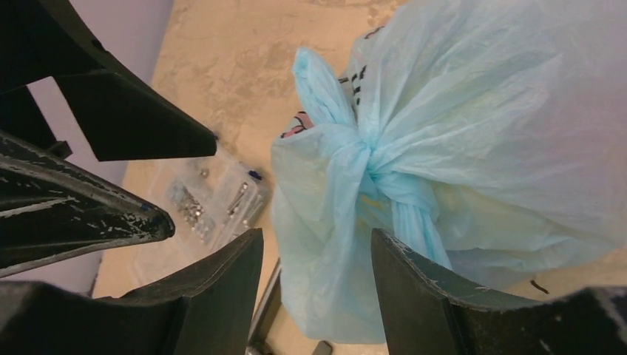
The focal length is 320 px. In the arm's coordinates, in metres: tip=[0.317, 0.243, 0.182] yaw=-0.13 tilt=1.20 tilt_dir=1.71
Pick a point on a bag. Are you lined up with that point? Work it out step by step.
Bag: at (333, 244)
Going straight down, the gripper lands at: (425, 258)
Gap right in the image ≈ -0.017 m
Gap up in the image ≈ 0.002 m
Image right, in the arm's axes = (cos(yaw), sin(yaw)) = (cos(-0.13), sin(-0.13)) = (0.992, -0.130)
Image up, in the arm's axes = (-sin(yaw), cos(yaw)) = (0.130, 0.992)
Move = gap right × image right + gap up × image up = -0.017 × (0.992, -0.130) + 0.002 × (0.130, 0.992) = (-0.017, 0.004) m
New position = tip + move = (0.317, 0.243) + (-0.017, 0.004) = (0.300, 0.247) m
Length of the move = √((-0.017)² + 0.004²) = 0.017 m
Lined up (within 0.02 m)? 0.017 < 0.02, so yes
